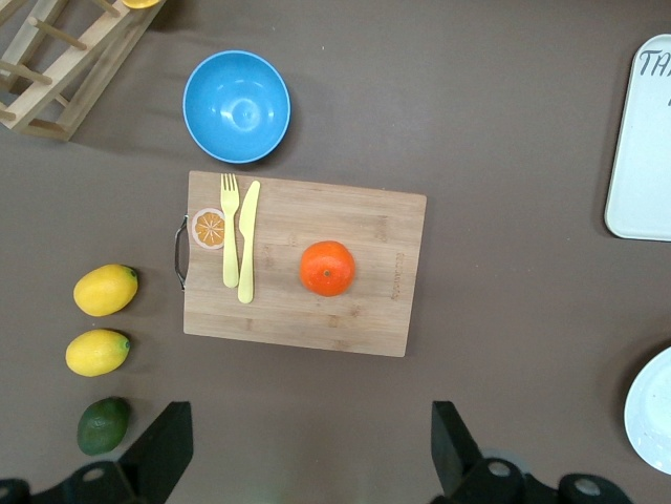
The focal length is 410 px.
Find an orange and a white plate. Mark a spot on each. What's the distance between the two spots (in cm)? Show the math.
Orange: at (327, 261), depth ~ 51.7 cm
White plate: at (640, 202), depth ~ 56.0 cm
Offset across the image ~ 44.1 cm
Depth offset = 56.0 - 51.7 = 4.3 cm
Distance = sqrt(offset across the image**2 + depth offset**2) = sqrt(44.1**2 + 4.3**2) = 44.3 cm
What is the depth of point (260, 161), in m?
0.566
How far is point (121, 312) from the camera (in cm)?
60.6
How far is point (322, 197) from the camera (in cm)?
56.1
